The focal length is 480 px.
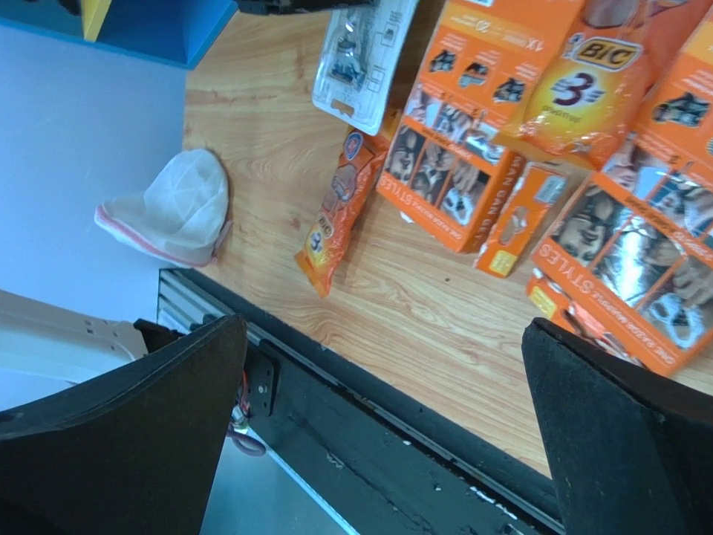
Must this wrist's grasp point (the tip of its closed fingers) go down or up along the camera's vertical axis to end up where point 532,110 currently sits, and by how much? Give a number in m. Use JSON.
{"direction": "up", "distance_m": 0.106}

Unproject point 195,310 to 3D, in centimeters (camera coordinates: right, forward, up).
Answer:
(-24.6, 75.2, -6.6)

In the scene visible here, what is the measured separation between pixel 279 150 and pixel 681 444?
20.92 inches

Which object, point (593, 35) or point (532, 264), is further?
point (532, 264)

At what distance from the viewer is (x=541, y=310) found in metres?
0.312

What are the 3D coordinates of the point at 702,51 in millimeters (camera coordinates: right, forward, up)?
(165, 216, 102)

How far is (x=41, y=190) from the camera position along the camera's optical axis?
0.724 metres

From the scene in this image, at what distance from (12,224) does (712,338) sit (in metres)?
0.836

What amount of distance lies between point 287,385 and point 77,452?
494mm

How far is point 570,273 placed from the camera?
0.883ft

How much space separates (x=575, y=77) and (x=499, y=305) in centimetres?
15.6

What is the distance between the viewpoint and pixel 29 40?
66.7 centimetres

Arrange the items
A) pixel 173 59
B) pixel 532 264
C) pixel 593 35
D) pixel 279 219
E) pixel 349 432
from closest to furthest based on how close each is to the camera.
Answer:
pixel 593 35
pixel 532 264
pixel 349 432
pixel 279 219
pixel 173 59

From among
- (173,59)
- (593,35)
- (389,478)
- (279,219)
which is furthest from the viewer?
(173,59)

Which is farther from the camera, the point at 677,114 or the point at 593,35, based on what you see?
the point at 593,35

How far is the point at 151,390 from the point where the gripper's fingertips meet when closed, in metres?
0.074

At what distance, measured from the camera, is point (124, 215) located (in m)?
0.645

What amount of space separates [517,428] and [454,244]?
0.447 feet

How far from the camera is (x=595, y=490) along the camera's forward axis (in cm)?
9.3

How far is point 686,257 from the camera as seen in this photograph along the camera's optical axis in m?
0.223

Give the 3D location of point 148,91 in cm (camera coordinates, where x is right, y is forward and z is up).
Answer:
(-32.2, 75.7, 27.3)

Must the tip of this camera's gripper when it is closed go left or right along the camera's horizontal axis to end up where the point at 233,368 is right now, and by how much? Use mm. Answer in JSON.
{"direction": "left", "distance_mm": 43}

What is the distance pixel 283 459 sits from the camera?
56.3cm

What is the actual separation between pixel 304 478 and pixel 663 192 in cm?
45.2

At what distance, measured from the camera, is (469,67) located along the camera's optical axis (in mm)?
318

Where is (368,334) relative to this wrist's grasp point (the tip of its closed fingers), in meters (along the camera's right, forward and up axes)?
(0.004, 0.296, -0.046)

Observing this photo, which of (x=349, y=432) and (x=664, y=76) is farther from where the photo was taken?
(x=349, y=432)
